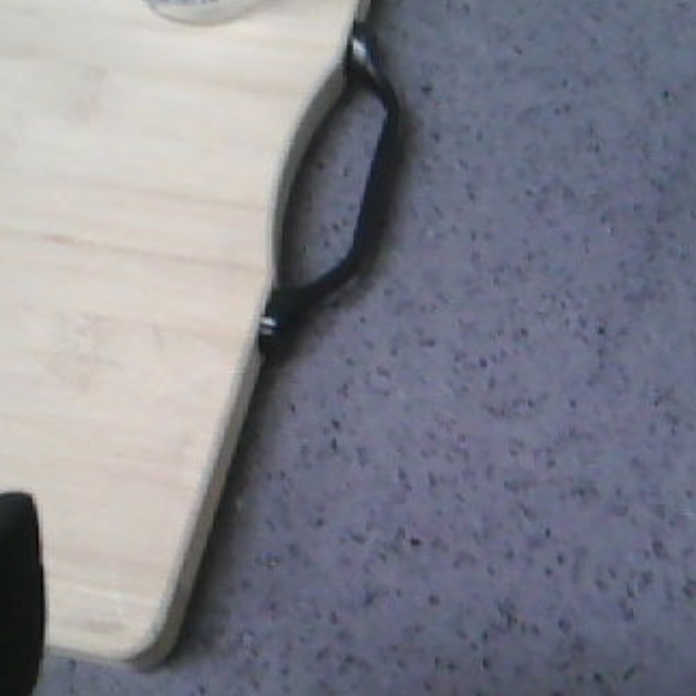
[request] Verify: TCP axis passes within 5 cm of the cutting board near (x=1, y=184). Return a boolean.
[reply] false
